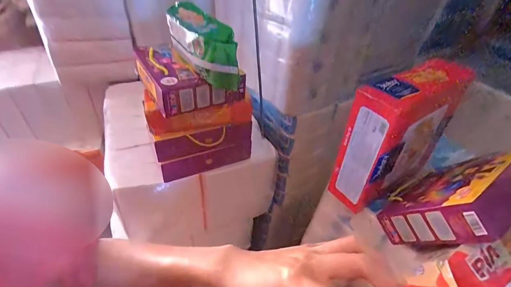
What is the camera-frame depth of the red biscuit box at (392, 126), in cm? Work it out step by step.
Edge pixels: (441, 58), (352, 212)
Physical size across the view ≈ 36.3 cm
Apparent size = √((441 - 352)² + (212 - 58)²) = 178 px
Focal length ≈ 280 px
Depth = focal length × physical size / apparent size = 280 × 36.3 / 178 = 57.1 cm
